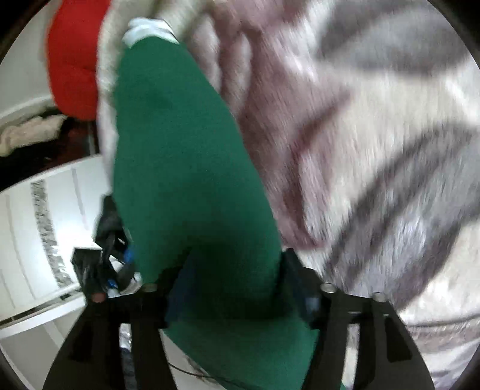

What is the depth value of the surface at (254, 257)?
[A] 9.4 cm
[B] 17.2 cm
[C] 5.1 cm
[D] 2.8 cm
[A] 9.4 cm
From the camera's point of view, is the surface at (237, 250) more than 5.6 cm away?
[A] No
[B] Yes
[B] Yes
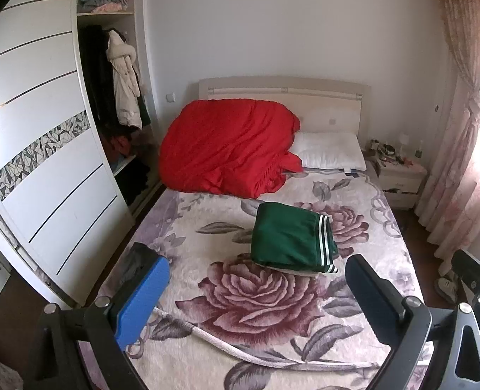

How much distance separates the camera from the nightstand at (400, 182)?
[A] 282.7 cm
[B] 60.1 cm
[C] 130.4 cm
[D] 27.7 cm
[C] 130.4 cm
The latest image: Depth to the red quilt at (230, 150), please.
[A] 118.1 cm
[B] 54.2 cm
[A] 118.1 cm
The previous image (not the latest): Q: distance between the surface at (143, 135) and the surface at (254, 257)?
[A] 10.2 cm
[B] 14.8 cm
[A] 10.2 cm
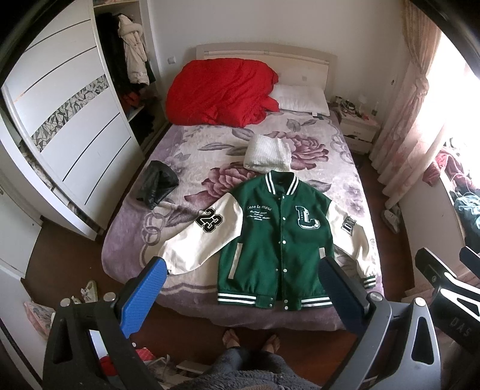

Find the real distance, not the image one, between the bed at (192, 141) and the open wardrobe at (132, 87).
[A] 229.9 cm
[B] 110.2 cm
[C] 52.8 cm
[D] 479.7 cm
[B] 110.2 cm
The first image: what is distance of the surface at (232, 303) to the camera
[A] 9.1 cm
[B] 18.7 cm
[A] 9.1 cm
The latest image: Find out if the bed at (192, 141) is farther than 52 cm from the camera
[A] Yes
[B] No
[A] Yes
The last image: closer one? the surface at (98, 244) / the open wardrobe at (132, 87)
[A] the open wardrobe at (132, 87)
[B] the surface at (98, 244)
[B] the surface at (98, 244)
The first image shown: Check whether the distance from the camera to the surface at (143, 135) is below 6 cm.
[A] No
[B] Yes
[A] No
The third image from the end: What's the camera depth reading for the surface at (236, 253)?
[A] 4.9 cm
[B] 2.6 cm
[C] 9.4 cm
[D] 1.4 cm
[C] 9.4 cm
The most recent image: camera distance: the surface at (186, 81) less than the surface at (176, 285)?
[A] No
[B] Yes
[A] No
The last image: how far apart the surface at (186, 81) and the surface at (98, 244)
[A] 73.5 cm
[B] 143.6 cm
[B] 143.6 cm
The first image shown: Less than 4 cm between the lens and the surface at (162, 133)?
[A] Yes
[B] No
[B] No
